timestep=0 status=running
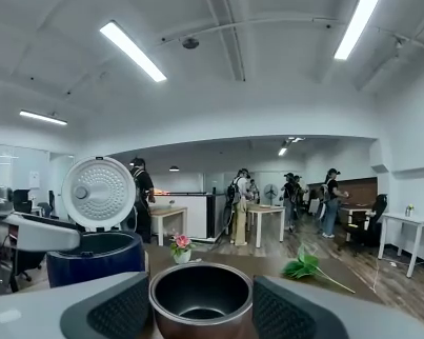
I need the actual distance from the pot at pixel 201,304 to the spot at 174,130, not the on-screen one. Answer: About 3.46 m
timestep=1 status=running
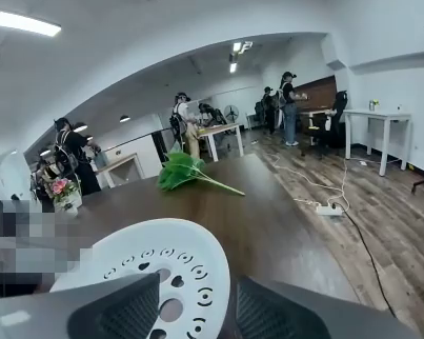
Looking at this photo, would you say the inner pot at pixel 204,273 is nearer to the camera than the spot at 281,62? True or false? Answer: True
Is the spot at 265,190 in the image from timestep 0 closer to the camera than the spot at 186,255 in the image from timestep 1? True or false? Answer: False
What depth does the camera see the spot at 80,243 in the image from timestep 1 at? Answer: About 0.27 m
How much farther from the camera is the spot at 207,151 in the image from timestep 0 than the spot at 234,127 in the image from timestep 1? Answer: 2.93 m
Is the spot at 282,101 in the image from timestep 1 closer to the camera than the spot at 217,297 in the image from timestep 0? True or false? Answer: False
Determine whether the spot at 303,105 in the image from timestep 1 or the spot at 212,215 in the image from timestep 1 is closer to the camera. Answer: The spot at 212,215 in the image from timestep 1
